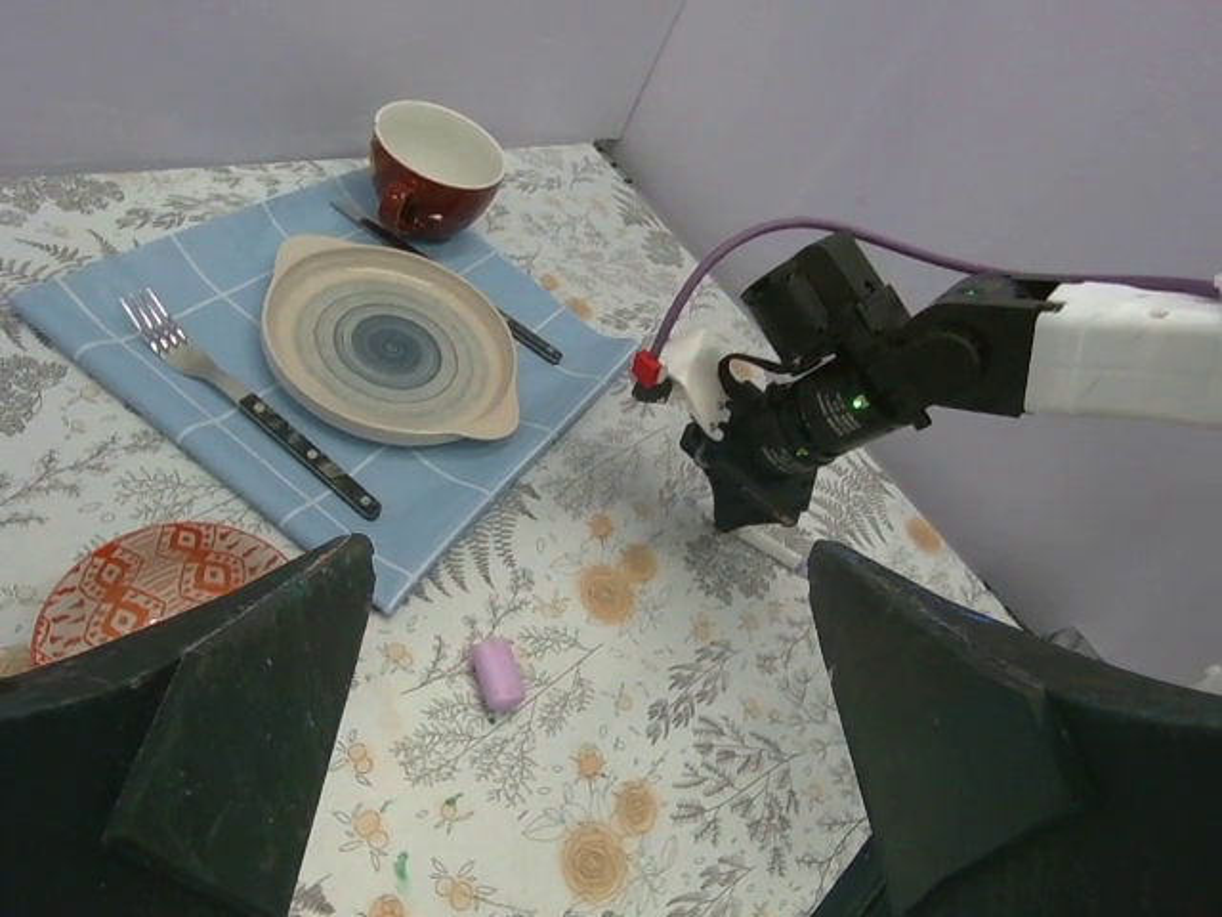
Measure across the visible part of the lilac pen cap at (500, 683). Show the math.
True size ~ 4.3 cm
Opposite edges: (486, 640), (509, 709)
Apparent size = sqrt((509 - 486)**2 + (709 - 640)**2) = 73 px
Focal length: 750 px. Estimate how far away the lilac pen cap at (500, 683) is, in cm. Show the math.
Depth = focal length * true size / apparent size = 750 * 4.3 / 73 = 44.2 cm
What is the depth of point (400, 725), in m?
0.417
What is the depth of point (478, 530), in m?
0.513
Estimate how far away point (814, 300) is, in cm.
43.1
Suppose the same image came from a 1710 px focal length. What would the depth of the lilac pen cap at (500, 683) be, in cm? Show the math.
Depth = focal length * true size / apparent size = 1710 * 4.3 / 73 = 100.7 cm
